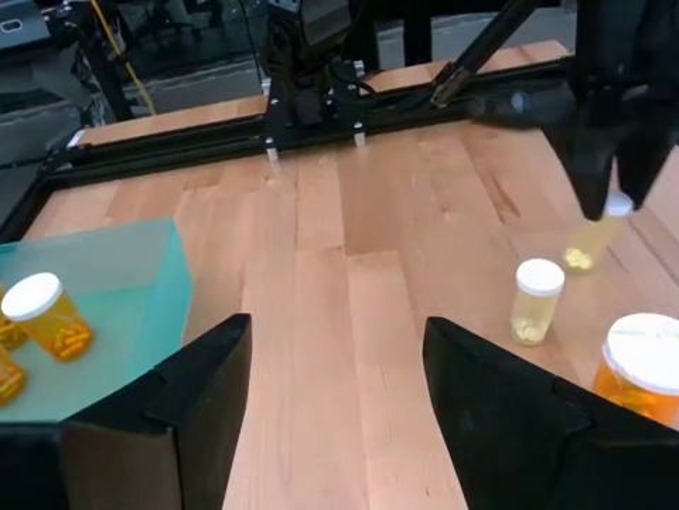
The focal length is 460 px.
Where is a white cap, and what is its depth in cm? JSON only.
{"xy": [657, 352], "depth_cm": 22.8}
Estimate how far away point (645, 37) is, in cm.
24.4
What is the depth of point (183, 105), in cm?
310.9
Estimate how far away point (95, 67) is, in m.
2.019
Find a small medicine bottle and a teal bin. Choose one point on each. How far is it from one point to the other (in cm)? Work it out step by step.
Small medicine bottle: pixel (541, 275), depth ≈ 28.3 cm
Teal bin: pixel (119, 267), depth ≈ 42.8 cm
Gap across the image ≈ 31.8 cm
Depth gap = 42.8 - 28.3 = 14.5 cm
Straight-line distance = sqrt(gap across the image^2 + depth gap^2) = sqrt(31.8^2 + 14.5^2) = 34.9 cm
